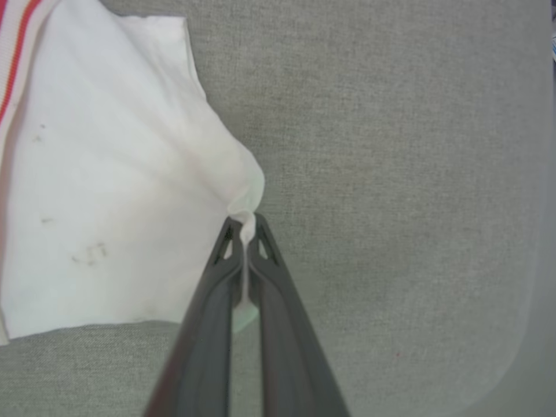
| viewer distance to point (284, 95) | 14.5 centimetres. |
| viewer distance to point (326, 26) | 15.0 centimetres. |
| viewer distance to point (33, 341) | 11.7 centimetres. |
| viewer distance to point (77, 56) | 10.5 centimetres. |
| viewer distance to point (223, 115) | 13.6 centimetres. |
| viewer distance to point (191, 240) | 12.8 centimetres. |
